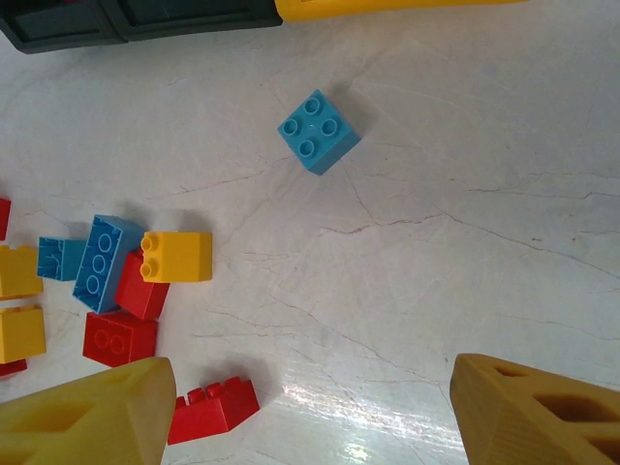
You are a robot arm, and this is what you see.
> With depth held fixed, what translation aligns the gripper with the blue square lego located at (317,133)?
right: 0.4 centimeters, up: 3.1 centimeters
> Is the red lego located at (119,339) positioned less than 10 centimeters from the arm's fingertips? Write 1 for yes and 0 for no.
0
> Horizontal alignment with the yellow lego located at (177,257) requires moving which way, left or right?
left
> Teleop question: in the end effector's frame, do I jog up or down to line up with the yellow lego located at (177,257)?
down
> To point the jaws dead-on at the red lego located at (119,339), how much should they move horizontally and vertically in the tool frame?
left: 12.9 centimeters, down: 10.6 centimeters
